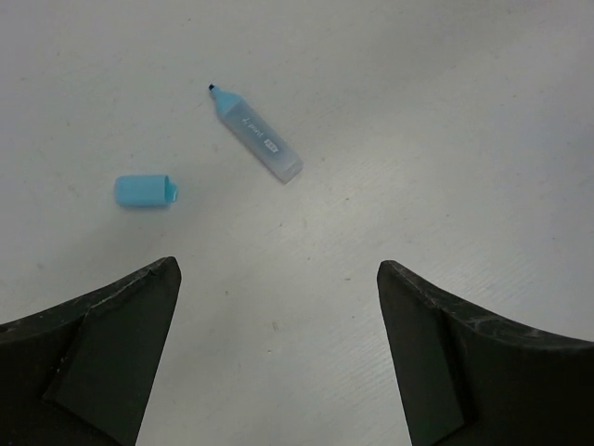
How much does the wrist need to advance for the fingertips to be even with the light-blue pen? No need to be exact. Still 16 centimetres.
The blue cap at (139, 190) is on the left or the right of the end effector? The answer is left.
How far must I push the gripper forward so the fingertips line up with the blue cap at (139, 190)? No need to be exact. Still 11 centimetres.
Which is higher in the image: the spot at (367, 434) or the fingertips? In the image, the fingertips appear higher than the spot at (367, 434).
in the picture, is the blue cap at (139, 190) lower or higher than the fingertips The blue cap at (139, 190) is higher in the picture.
